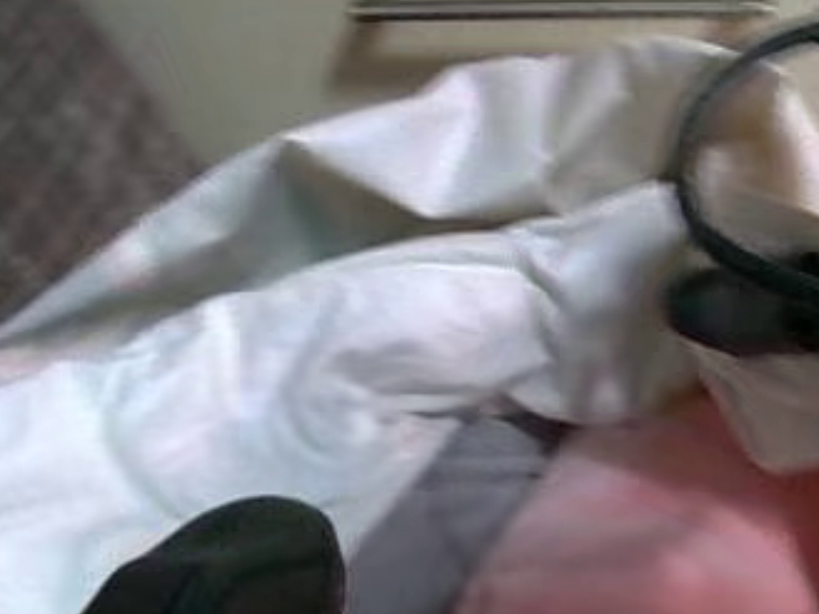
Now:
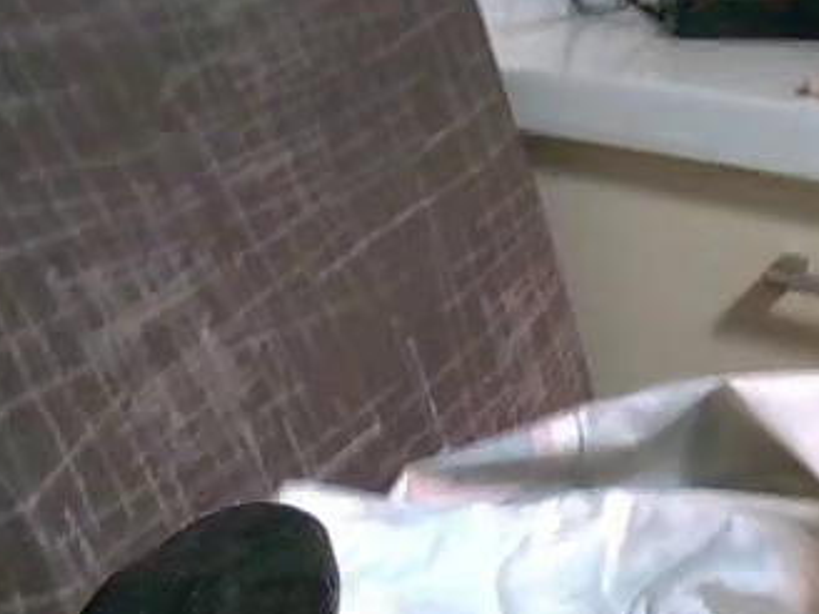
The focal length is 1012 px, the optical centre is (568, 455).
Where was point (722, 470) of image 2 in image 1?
[347, 234]
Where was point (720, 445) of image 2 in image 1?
[326, 210]
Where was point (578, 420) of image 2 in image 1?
[144, 233]
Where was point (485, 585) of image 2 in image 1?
[91, 443]
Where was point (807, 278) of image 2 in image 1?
[401, 3]
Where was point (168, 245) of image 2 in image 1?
out of view
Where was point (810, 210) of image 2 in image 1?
out of view
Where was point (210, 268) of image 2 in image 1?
out of view
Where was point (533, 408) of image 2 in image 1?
hidden
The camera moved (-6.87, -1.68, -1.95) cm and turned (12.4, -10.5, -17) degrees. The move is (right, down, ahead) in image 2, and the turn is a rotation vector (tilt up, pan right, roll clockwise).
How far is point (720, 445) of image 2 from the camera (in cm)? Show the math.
Match in image 1: (326, 210)
Lens distortion: small
Without the rotation = (326, 210) rotated by (-12.4, 10.5, 17) degrees = (564, 404)
Parallax in x = 564 - 720 = -156 px
Pixels from centre = 564 - 568 = -4 px
Depth = (focal length * move right - pixels from centre * move ahead) / parallax = (1012 * (-6.87) - (-4) * (-1.95)) / (-156) = (-6952.44 - 7.8) / (-156) = -6960.24 / (-156) = 44.6 cm
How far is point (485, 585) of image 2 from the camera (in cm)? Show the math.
Match in image 1: (91, 443)
Lens distortion: small
Without the rotation = (91, 443) rotated by (-12.4, 10.5, 17) degrees = (289, 550)
Parallax in x = 289 - 485 = -196 px
Pixels from centre = 289 - 568 = -279 px
Depth = (focal length * move right - pixels from centre * move ahead) / parallax = (1012 * (-6.87) - (-279) * (-1.95)) / (-196) = (-6952.44 - 544.05) / (-196) = -7496.49 / (-196) = 38.2 cm
